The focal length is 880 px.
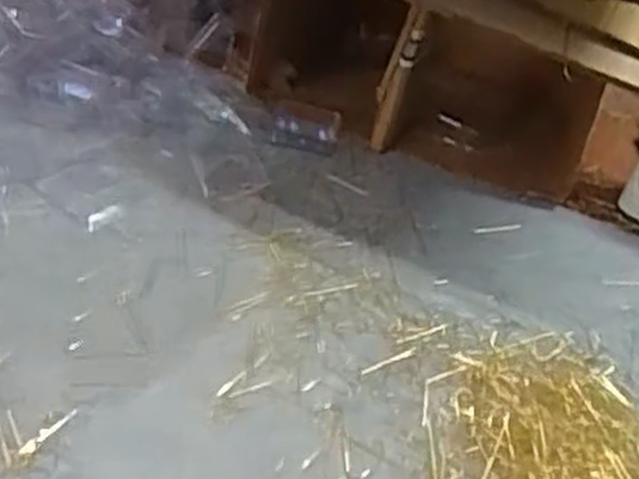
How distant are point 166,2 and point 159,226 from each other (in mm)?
414

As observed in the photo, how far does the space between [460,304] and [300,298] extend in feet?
0.46

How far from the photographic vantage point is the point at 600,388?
70.2 centimetres

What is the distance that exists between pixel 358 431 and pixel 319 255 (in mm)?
199

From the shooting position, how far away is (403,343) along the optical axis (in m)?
0.73

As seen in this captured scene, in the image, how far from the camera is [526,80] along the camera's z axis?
3.304 feet

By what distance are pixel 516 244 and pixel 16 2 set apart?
2.023 feet

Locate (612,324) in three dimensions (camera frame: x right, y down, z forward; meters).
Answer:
(0.253, 0.072, 0.792)

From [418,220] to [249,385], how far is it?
0.910ft

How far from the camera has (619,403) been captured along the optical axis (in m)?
0.69

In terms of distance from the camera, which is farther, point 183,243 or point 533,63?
point 533,63

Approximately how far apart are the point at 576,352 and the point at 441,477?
0.603 ft

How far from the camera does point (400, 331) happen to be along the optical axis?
741mm

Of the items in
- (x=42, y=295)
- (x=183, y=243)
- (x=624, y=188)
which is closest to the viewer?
(x=42, y=295)

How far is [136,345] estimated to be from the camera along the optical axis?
678 mm

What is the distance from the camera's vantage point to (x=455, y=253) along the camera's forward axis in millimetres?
839

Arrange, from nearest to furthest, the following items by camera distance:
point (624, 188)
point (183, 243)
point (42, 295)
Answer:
point (42, 295) < point (183, 243) < point (624, 188)

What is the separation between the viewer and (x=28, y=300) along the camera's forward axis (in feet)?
2.29

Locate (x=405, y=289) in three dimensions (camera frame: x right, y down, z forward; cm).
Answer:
(7.4, 4.3, 78.4)

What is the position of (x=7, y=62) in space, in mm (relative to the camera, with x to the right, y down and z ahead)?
(-327, -185, 885)

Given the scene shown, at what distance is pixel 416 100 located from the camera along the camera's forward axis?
1051 mm

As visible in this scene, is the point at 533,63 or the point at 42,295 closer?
the point at 42,295
